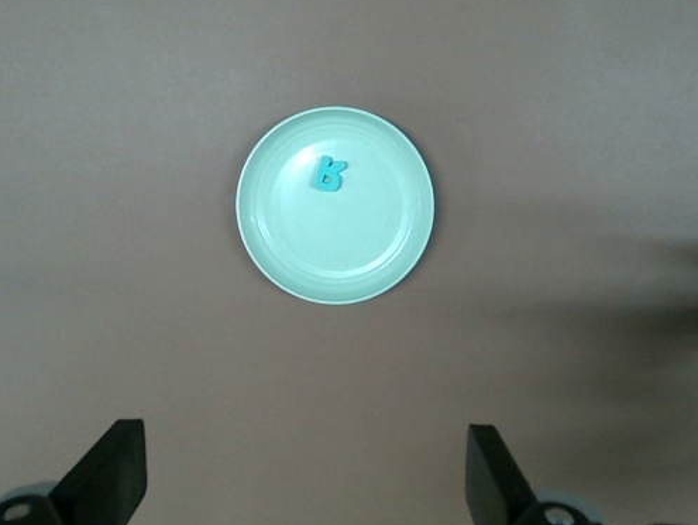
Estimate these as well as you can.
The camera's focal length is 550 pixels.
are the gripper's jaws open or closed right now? they're open, with a wide gap between them.
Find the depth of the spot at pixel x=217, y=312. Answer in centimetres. Approx. 60.2 cm
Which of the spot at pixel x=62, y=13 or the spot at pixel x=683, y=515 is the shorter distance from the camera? The spot at pixel x=62, y=13
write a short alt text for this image overhead view of a blue letter k on a mint green plate, with two black gripper fingers at the bottom edge.
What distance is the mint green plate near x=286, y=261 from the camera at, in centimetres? Approx. 57.8 cm
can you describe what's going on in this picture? a round mint green plate with a small blue letter k on it sits on a plain greyish-brown surface. two dark gripper fingers poke in from the bottom corners, and there's a blurry shadow on the right side.
